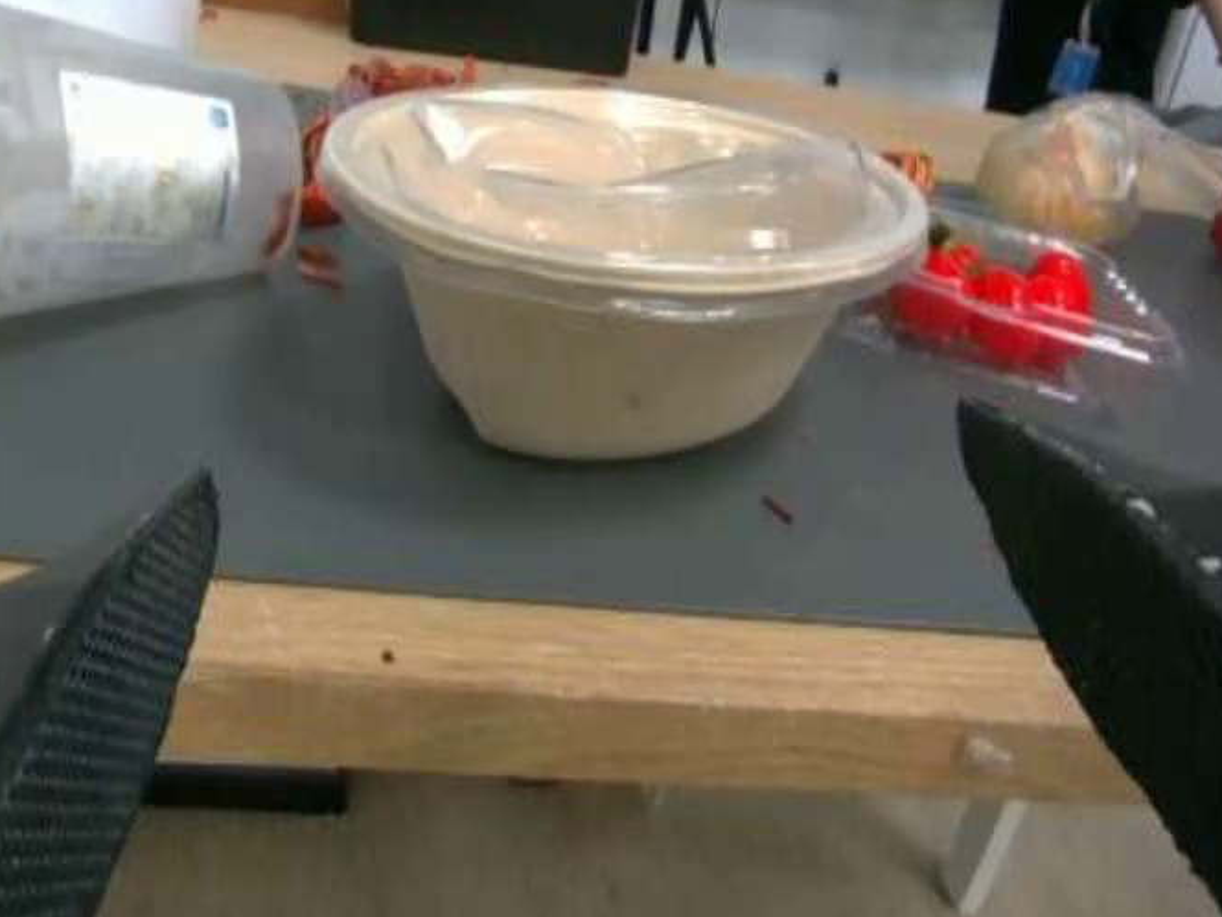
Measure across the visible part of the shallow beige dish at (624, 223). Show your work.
Physical size ≈ 12.8 cm
Edges: (624, 92), (624, 457)
Size in the image = 457 − 92 = 365 px
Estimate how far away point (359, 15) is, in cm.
68.6
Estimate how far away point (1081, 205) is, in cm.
51.9
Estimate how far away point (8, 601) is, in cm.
8.6
